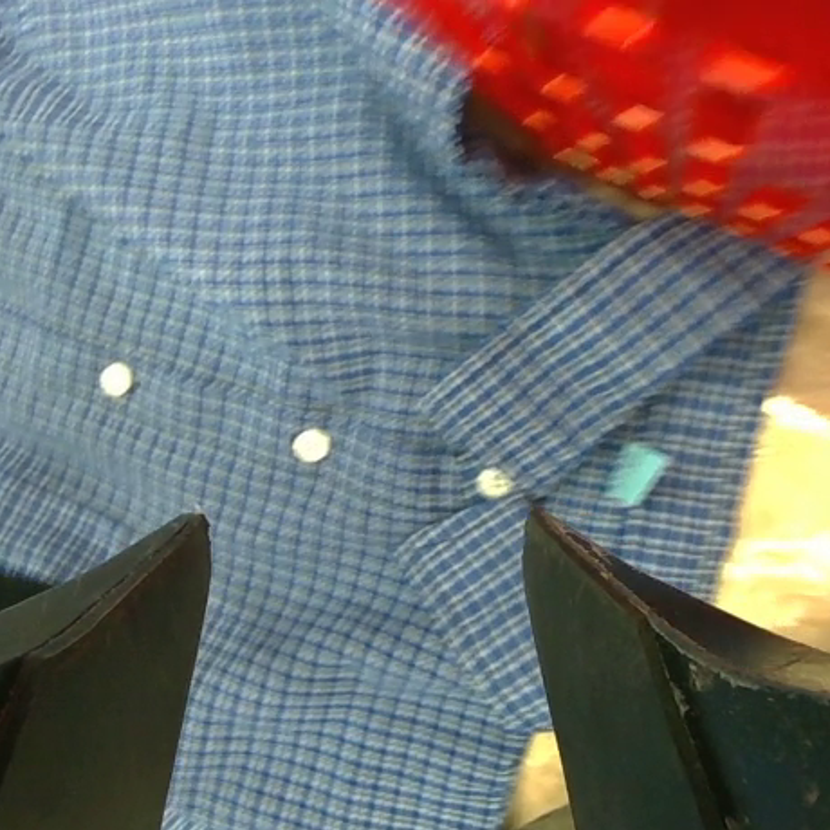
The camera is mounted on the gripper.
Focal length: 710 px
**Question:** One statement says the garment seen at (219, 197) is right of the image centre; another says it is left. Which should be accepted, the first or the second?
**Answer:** the second

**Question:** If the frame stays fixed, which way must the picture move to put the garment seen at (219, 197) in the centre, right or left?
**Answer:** right

